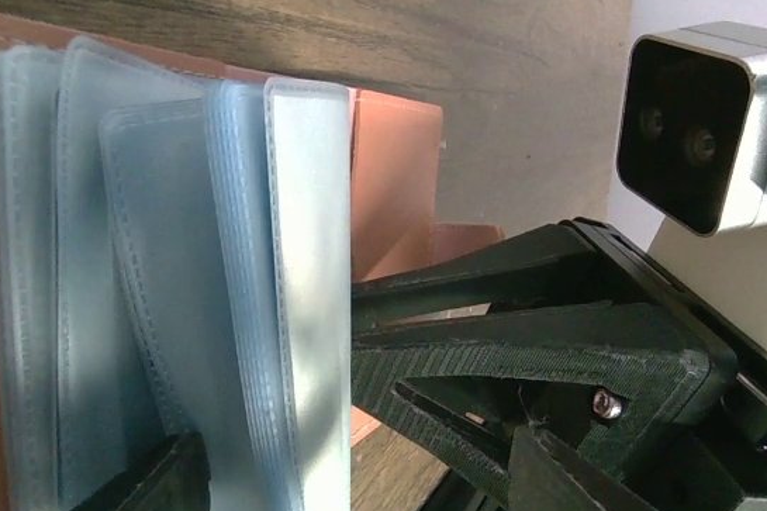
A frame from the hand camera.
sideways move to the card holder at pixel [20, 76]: left by 44mm
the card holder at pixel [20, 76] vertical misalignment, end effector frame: up by 64mm
